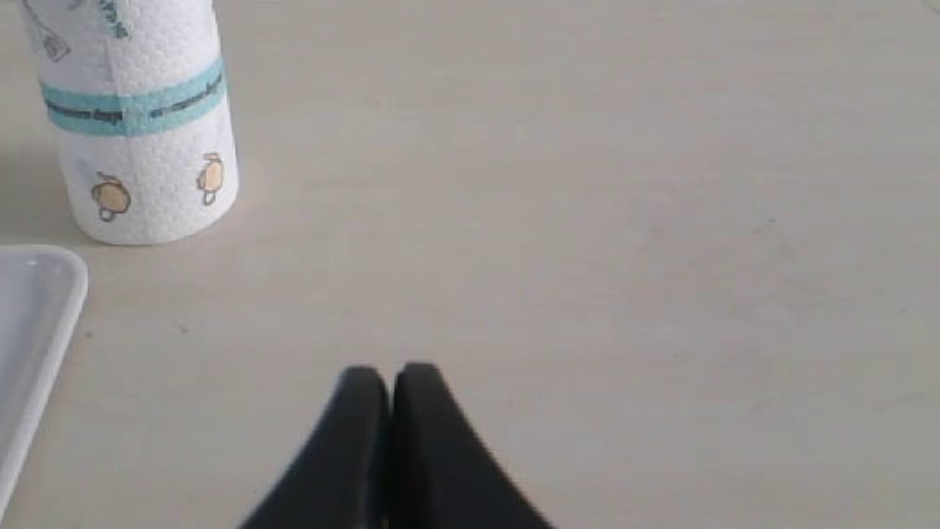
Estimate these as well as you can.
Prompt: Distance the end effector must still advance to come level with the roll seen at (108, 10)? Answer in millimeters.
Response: 264 mm from the fingertips.

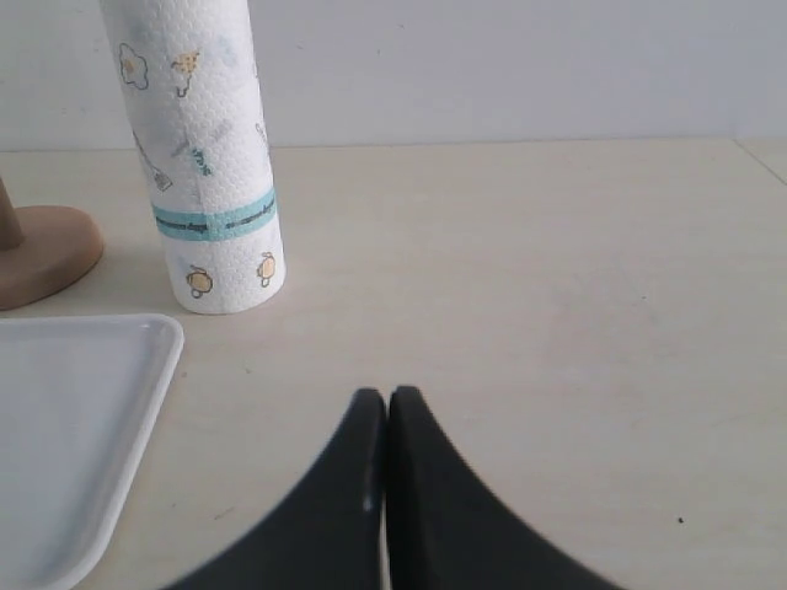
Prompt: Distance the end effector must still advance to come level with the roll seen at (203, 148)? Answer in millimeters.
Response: 264 mm from the fingertips.

